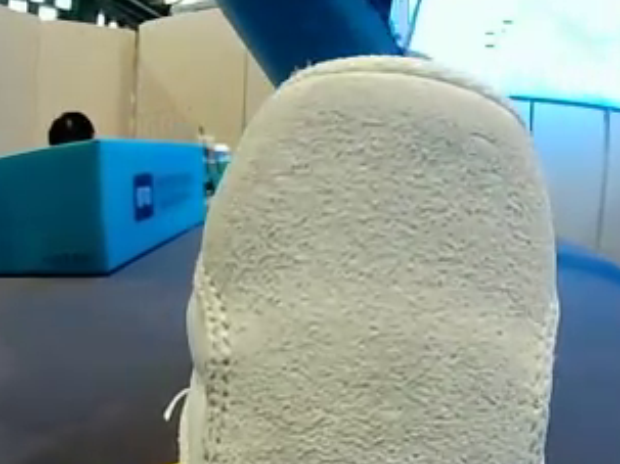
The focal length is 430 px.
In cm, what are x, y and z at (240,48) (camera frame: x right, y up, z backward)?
(-42.8, 111.6, -242.3)

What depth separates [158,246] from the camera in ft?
1.840

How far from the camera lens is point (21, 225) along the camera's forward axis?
0.415 m

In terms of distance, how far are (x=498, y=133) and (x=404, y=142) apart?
1.8 centimetres

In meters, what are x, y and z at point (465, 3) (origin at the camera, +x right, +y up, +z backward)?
(0.620, 1.003, -1.576)

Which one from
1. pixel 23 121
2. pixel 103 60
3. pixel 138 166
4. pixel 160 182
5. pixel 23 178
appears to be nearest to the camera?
pixel 23 178

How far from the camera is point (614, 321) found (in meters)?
0.293

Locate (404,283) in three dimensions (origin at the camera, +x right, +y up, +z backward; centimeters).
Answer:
(1.6, -0.8, -7.1)

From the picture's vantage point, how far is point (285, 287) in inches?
2.88

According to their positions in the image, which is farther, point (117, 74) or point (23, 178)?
point (117, 74)

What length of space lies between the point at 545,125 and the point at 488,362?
7.602 ft

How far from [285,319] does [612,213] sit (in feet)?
8.183

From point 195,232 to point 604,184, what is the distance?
206.9cm

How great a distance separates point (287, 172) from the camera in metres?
0.076

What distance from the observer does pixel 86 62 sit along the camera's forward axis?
7.580 ft

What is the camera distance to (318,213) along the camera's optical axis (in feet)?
0.244

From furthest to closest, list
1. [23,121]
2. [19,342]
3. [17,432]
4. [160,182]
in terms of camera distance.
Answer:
1. [23,121]
2. [160,182]
3. [19,342]
4. [17,432]

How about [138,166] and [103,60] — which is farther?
[103,60]

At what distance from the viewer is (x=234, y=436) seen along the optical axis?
6.8cm

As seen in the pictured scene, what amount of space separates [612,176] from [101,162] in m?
2.390

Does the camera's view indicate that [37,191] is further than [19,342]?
Yes

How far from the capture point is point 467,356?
0.067 meters

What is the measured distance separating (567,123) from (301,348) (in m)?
2.353
